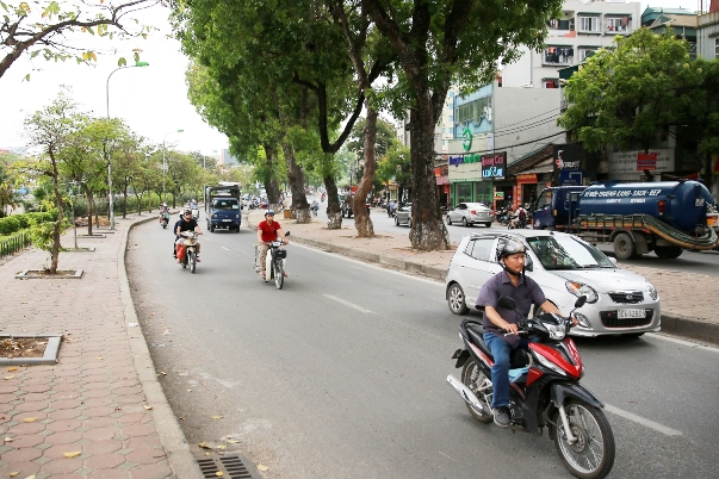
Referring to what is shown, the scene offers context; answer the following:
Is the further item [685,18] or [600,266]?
[685,18]

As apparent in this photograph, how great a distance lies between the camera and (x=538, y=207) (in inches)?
1012

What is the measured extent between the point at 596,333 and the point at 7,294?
9.77 m

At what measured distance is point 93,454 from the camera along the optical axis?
443cm

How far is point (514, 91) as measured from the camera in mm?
48979

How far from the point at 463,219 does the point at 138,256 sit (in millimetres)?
22623

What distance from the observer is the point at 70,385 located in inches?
238

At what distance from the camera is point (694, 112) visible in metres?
29.6

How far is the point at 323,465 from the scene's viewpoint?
15.3ft

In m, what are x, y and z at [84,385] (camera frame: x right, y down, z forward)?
(-2.60, 1.38, 6.05)

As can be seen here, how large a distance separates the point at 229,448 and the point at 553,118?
42.0 metres

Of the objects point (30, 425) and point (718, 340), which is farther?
point (718, 340)

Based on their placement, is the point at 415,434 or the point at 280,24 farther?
the point at 280,24

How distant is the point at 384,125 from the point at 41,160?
2462 inches

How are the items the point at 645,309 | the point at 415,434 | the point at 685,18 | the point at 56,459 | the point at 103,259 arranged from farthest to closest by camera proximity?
the point at 685,18 → the point at 103,259 → the point at 645,309 → the point at 415,434 → the point at 56,459

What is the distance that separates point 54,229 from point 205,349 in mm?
7936

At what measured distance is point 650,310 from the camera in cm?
825

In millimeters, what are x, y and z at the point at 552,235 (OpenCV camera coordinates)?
(2758, -67, 9535)

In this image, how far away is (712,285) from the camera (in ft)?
42.4

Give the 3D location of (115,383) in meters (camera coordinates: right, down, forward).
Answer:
(-2.34, 1.37, 6.15)

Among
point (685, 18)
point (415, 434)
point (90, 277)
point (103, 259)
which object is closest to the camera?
point (415, 434)

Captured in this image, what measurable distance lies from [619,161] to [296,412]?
34012 mm

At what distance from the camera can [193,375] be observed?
6.95m
